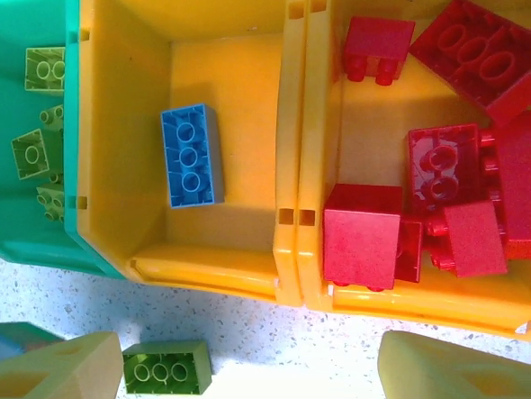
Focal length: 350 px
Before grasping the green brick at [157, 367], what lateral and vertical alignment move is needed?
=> Go 6.5cm to the left and 13.9cm down.
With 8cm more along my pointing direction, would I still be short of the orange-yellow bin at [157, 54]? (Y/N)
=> Y
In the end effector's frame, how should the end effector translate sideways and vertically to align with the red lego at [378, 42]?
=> The sideways and vertical offset from the gripper's axis to the red lego at [378, 42] is 6.7cm to the right and 7.3cm up.
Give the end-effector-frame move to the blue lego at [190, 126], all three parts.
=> 3.8cm to the left, 2.4cm up and 16.6cm forward, gripper frame.
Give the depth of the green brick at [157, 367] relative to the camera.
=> Looks like 25.5cm.
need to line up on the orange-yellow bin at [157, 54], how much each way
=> Move 6.0cm to the left and 6.7cm up to align with the orange-yellow bin at [157, 54].
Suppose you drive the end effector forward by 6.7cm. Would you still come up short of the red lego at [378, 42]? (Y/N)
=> Y
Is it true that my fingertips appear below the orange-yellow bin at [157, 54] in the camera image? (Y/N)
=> Y.
